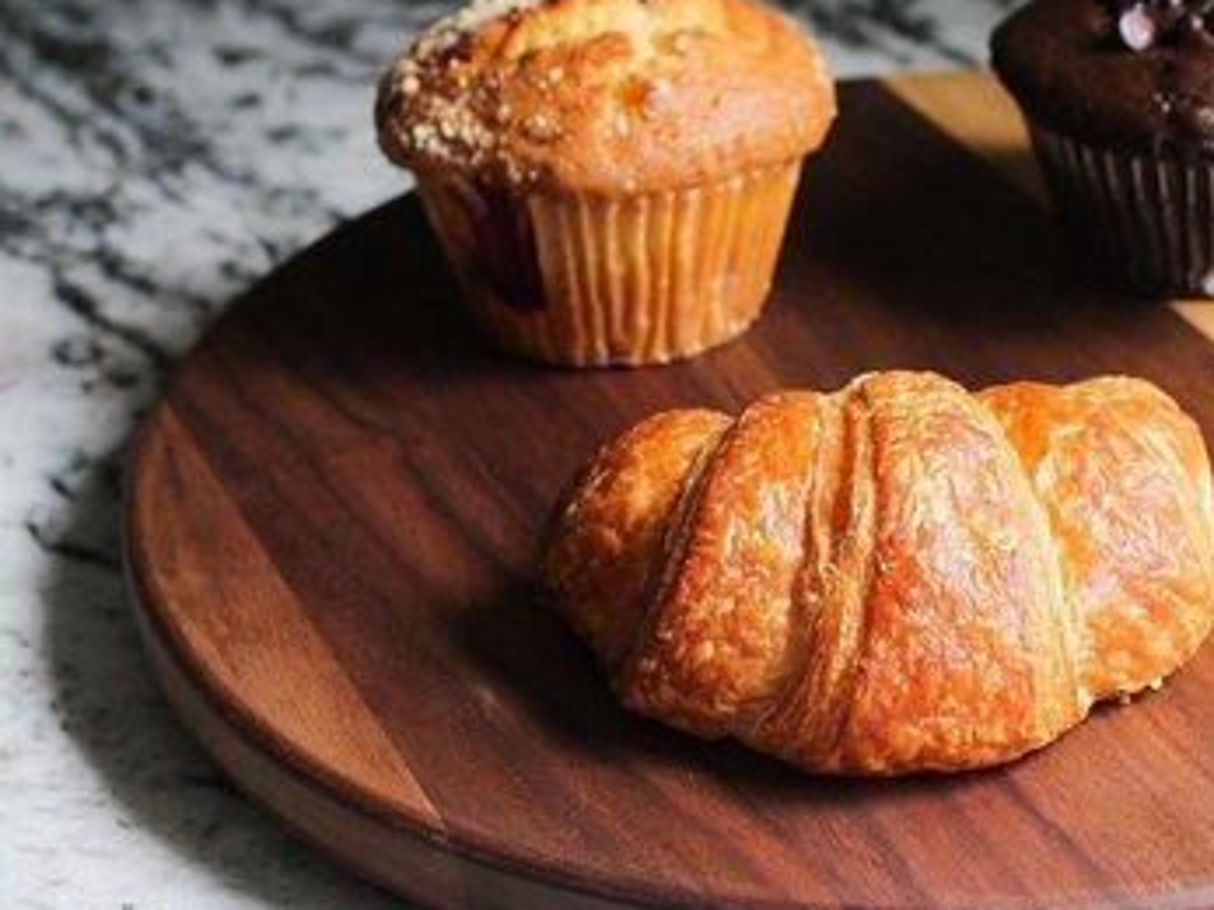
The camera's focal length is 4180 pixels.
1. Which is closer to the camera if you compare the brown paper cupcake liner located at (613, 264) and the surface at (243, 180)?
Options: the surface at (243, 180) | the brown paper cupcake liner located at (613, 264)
the brown paper cupcake liner located at (613, 264)
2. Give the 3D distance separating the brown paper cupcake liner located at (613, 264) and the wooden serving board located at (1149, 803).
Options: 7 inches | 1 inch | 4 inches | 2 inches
7 inches
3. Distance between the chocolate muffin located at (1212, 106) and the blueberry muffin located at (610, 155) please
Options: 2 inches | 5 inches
5 inches
